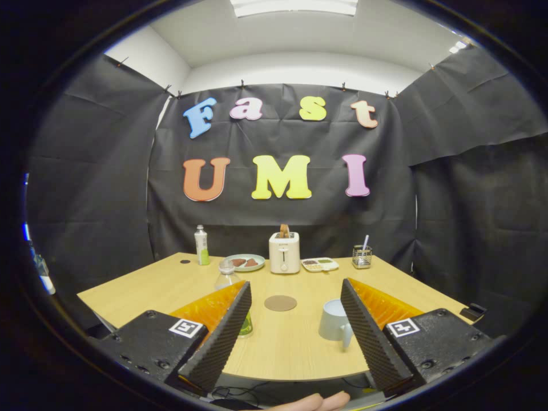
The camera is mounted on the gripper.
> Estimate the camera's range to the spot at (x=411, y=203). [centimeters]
roughly 97 centimeters
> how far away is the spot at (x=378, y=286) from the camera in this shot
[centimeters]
roughly 50 centimeters
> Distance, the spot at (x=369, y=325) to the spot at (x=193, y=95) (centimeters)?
roughly 171 centimeters
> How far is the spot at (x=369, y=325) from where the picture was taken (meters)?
roughly 0.07 meters
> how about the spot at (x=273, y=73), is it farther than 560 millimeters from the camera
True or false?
true
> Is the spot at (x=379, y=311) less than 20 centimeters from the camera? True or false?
true
